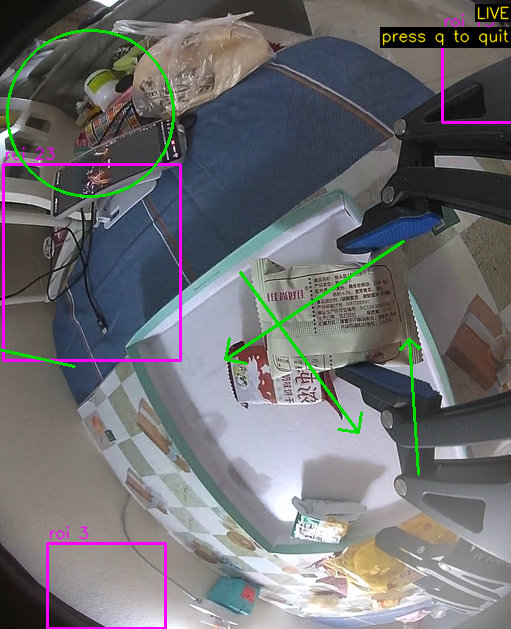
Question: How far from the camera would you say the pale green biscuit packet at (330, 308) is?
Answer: 109 millimeters.

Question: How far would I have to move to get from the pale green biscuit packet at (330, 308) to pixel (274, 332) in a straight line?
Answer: 30 millimeters.

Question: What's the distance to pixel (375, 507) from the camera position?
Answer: 164 millimeters.

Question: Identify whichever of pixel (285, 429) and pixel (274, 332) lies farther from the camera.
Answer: Pixel (285, 429).

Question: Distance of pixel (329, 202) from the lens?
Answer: 146 millimeters.

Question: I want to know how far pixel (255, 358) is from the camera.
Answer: 160 millimeters.

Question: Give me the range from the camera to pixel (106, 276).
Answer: 250 millimeters.

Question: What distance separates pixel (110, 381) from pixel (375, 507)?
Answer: 349 millimeters.

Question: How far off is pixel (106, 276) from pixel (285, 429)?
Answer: 273 millimeters.

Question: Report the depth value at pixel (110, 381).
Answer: 260 millimeters.

